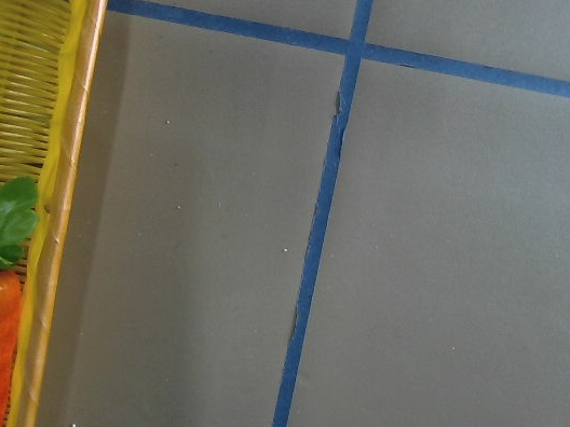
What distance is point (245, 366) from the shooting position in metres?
0.352

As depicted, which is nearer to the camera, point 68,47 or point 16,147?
point 68,47

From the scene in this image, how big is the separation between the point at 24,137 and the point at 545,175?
34.8 cm

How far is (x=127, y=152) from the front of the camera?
327 millimetres

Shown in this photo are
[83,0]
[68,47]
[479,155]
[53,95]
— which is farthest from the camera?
[479,155]

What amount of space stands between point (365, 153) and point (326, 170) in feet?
0.093

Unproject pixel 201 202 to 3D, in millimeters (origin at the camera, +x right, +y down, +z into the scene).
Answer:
(-57, -8, 335)

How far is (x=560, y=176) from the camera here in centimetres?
34.6

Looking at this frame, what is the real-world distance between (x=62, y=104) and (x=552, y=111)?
1.038 feet

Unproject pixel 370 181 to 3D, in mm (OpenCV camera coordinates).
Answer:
(58, -22, 340)

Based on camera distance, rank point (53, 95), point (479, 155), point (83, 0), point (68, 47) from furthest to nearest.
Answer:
point (479, 155) > point (53, 95) > point (68, 47) > point (83, 0)

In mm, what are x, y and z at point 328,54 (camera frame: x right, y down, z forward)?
(29, -105, 327)

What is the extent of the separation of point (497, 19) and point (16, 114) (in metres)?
0.319

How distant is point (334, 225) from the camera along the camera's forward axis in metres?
0.342

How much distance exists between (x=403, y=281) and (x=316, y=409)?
0.358 ft

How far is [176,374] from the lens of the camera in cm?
35.0

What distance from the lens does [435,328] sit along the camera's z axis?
0.356m

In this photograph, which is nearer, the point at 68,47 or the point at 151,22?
the point at 68,47

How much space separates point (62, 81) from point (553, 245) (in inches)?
13.43

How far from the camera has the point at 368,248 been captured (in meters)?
0.346

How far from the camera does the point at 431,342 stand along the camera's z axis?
14.06 inches

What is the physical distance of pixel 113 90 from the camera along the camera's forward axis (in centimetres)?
32.1

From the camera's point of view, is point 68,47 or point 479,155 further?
point 479,155
